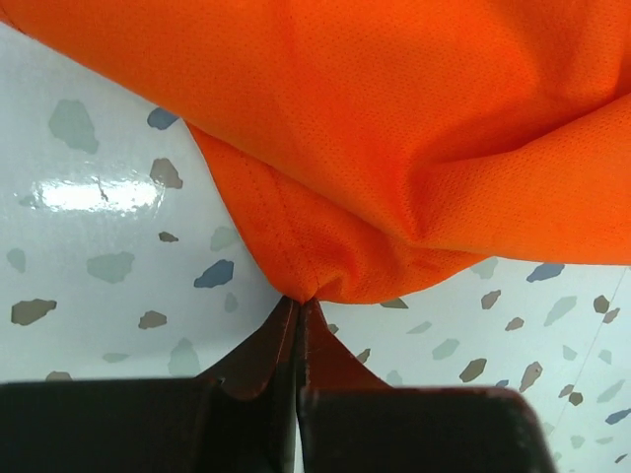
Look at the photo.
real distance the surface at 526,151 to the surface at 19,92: 148 mm
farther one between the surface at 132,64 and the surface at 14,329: The surface at 14,329
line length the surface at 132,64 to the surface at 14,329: 100 mm
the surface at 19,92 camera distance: 104 mm
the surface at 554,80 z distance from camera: 128 mm
